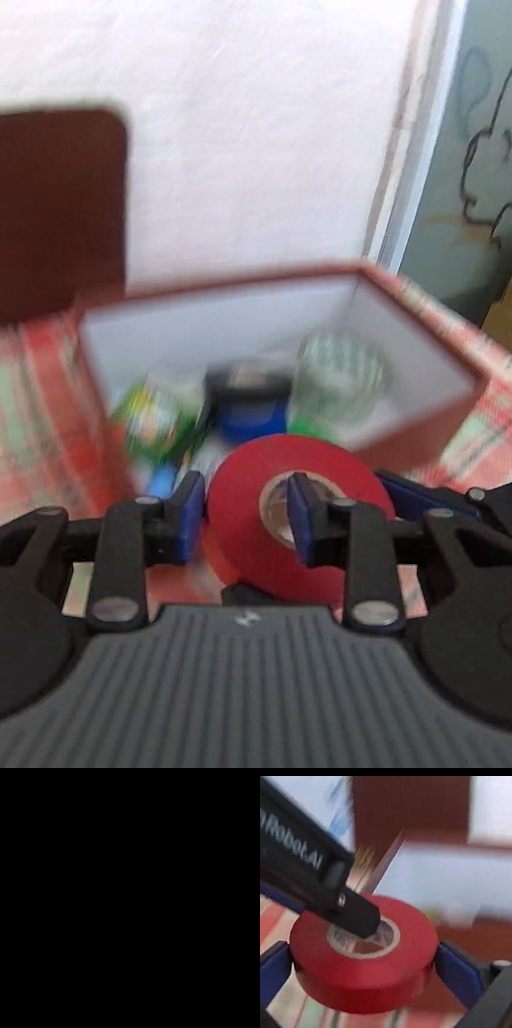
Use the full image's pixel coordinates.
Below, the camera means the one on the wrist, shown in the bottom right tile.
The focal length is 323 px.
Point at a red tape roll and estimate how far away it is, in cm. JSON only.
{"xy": [364, 963], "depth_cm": 11.7}
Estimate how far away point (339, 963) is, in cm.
11.7
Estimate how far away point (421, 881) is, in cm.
38.9
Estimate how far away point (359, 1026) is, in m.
0.24
